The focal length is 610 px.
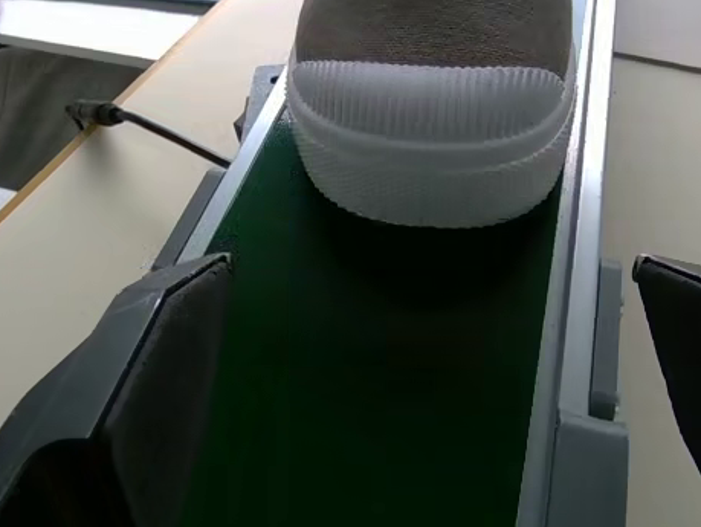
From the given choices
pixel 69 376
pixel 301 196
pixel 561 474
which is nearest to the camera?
pixel 69 376

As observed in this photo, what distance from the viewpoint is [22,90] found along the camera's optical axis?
0.632m

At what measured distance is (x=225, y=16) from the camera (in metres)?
0.323

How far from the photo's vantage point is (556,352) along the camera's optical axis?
118 mm

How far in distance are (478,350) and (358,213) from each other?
0.041 metres

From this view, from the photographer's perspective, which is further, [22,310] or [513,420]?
[22,310]

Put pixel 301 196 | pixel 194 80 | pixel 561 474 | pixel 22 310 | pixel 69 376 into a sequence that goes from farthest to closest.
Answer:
1. pixel 194 80
2. pixel 22 310
3. pixel 301 196
4. pixel 561 474
5. pixel 69 376

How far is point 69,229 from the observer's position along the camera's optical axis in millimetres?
235

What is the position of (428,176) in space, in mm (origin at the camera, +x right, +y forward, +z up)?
(16, 121, 18)

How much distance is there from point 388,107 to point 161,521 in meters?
0.080

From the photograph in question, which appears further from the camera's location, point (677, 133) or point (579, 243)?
point (677, 133)

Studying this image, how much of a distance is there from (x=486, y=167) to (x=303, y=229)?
0.047m

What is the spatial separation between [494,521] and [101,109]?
23.2 centimetres

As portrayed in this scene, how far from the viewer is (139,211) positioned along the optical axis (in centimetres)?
23.6

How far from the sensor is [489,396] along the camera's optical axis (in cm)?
11.5

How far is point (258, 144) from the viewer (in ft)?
0.539

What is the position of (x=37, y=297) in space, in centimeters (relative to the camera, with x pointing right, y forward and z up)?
(-10.9, 21.5, -1.2)

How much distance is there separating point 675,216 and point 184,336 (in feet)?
0.624

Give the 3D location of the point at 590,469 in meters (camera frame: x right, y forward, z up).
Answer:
(0.042, 0.104, -0.036)

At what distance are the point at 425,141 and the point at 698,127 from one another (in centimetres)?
17.7

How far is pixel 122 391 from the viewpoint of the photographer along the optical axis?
6.5 centimetres

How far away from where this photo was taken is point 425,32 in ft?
0.390

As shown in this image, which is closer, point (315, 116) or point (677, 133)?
point (315, 116)
